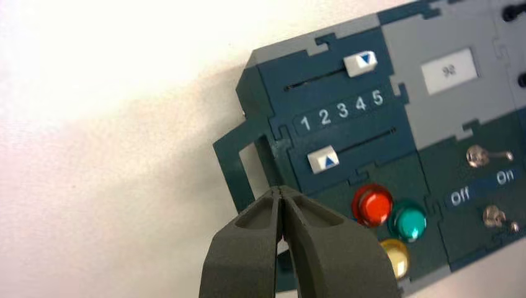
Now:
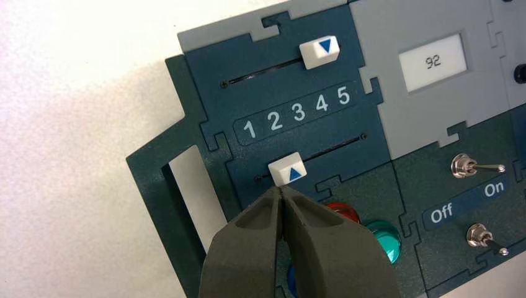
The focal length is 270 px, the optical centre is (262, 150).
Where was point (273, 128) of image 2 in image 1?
[323, 122]
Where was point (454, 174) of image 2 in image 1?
[470, 162]
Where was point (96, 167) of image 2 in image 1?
[165, 160]
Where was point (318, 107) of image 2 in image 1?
[358, 106]
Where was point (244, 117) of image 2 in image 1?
[301, 113]
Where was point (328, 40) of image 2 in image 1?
[367, 54]
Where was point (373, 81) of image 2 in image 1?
[401, 86]
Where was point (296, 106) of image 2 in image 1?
[341, 105]
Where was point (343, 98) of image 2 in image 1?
[377, 99]
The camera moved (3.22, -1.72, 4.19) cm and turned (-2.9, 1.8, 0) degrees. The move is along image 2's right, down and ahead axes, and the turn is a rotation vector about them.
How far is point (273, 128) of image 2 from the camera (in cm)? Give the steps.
In image 1: (323, 122)
Lens distortion: small
With the camera's turn undone = (323, 122) rotated by (2.9, -1.8, 0) degrees = (315, 108)
Parallax in x = 315 − 273 = 42 px
Pixels from centre = 315 − 262 = 53 px
Depth = (focal length × move right − pixels from centre × move ahead) ÷ parallax = (270 × 3.22 − 53 × 4.19) ÷ 42 = (869.4 − 222.07) ÷ 42 = 647.33 ÷ 42 = 15.4 cm
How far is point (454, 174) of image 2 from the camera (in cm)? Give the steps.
In image 1: (470, 162)
Lens distortion: small
With the camera's turn undone = (470, 162) rotated by (2.9, -1.8, 0) degrees = (457, 148)
Parallax in y = 148 − 174 = -26 px
Pixels from centre = 148 − 150 = -2 px
Depth = (focal length × move down − pixels from centre × move ahead) ÷ parallax = (270 × (-1.72) − (-2) × 4.19) ÷ (-26) = (-464.4 − (-8.38)) ÷ (-26) = -456.02 ÷ (-26) = 17.5 cm
